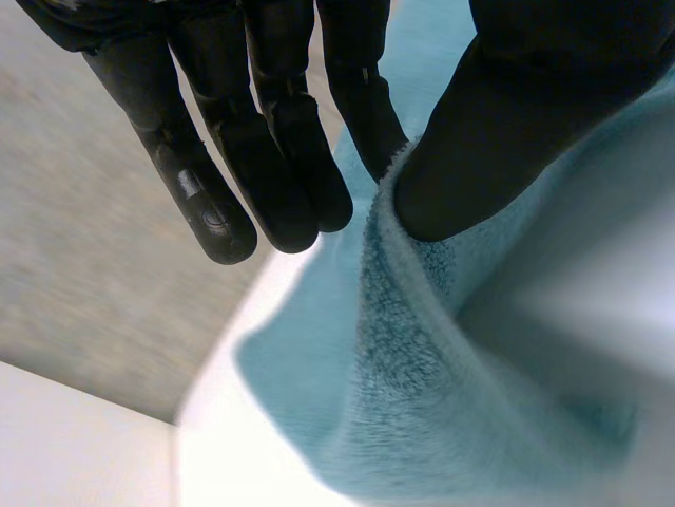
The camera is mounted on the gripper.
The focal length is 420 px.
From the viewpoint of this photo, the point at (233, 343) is 0.597 m away.
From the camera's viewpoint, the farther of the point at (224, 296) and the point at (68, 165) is the point at (224, 296).
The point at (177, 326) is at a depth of 0.630 m.
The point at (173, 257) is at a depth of 0.614 m.
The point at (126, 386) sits 0.614 m from the camera.
